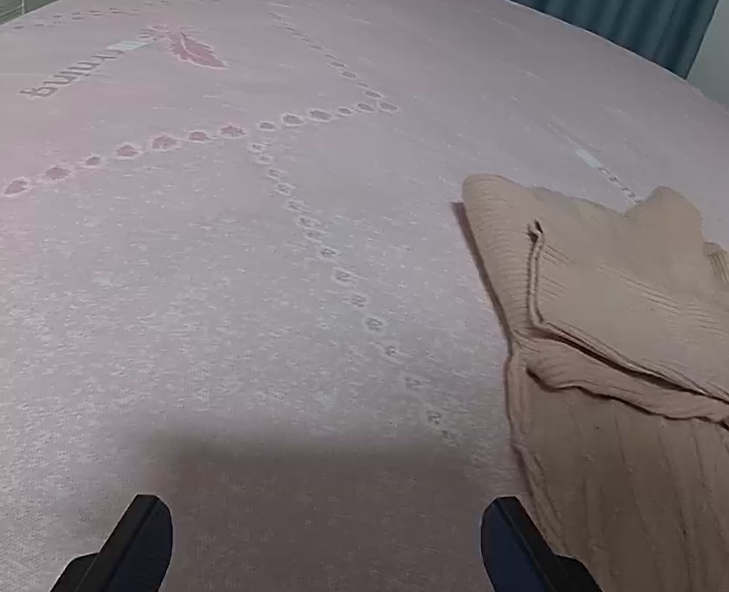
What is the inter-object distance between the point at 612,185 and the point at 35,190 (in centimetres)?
42.6

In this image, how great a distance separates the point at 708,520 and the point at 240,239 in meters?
0.242

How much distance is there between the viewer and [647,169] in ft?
1.628

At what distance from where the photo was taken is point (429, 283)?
0.829 ft

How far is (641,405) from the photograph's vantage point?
0.214 meters

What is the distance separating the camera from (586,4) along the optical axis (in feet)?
5.634

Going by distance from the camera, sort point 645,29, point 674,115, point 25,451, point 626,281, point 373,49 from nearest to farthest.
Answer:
point 25,451 < point 626,281 < point 373,49 < point 674,115 < point 645,29

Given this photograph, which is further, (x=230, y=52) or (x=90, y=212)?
(x=230, y=52)

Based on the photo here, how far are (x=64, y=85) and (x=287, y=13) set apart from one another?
1.138ft

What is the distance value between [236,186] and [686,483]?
0.856 feet

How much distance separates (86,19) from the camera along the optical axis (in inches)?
19.96

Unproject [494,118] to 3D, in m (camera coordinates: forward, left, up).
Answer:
(0.461, -0.118, 0.162)

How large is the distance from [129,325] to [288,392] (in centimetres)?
6.7

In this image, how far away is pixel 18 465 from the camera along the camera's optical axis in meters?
0.139

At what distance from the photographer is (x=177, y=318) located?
20.1 cm

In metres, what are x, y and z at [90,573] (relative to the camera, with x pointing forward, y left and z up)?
(0.074, 0.046, -0.046)

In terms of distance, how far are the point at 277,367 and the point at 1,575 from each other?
120 mm

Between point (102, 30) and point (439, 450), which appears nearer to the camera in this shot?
point (439, 450)

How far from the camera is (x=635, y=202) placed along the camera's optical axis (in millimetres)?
413

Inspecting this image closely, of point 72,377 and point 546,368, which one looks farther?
point 546,368

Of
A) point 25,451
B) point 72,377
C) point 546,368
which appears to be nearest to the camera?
point 25,451

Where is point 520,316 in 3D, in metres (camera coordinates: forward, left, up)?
(0.241, -0.071, -0.008)

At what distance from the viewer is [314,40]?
1.746 ft
